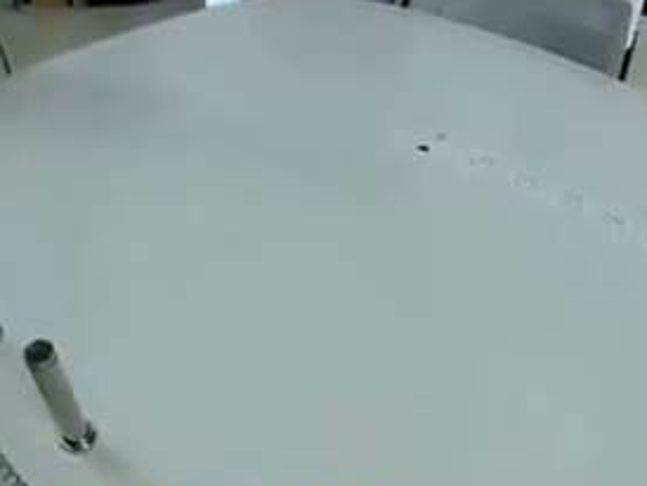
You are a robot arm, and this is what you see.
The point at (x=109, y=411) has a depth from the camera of 8 inches.
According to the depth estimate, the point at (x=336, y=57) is 25 inches from the camera.
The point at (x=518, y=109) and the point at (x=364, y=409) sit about 20 inches from each other.
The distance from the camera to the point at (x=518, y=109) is 24 inches.
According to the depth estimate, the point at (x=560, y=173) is 19 inches from the camera.
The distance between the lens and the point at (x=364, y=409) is 9 inches.
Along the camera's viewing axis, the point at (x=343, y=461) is 8 inches out.
